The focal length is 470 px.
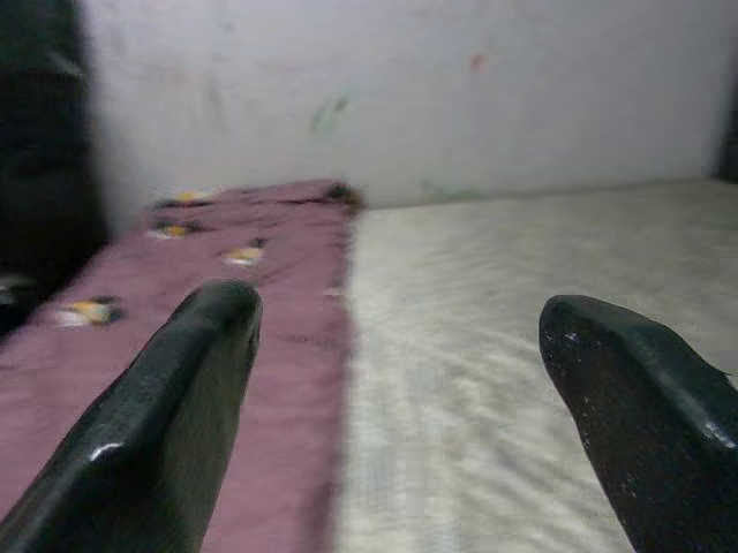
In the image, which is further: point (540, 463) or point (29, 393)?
point (29, 393)

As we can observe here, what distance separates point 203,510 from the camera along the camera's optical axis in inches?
2.93

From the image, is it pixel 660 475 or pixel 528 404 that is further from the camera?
pixel 528 404

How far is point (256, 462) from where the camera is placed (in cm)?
53.0

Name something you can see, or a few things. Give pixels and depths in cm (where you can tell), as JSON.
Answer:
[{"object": "mauve blanket", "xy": [173, 300]}, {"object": "pale quilted mattress", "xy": [518, 300], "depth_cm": 86.0}, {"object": "wall", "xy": [404, 92]}]

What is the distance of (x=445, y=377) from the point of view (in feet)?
2.23

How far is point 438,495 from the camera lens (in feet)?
1.65

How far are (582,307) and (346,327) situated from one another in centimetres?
71.8

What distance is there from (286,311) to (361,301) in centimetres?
14.9

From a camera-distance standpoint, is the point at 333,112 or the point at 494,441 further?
the point at 333,112

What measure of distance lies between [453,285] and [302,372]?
382mm

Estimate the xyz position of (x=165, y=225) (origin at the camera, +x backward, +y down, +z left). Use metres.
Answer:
(-1.252, -0.133, 0.550)

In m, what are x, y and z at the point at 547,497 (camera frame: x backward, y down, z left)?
(-0.492, 0.233, -0.184)

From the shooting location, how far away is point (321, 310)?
0.82m

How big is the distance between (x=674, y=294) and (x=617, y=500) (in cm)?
91.1

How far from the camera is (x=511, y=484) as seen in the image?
0.51 meters

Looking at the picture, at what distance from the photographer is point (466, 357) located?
71.9 centimetres

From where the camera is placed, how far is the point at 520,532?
0.46 metres
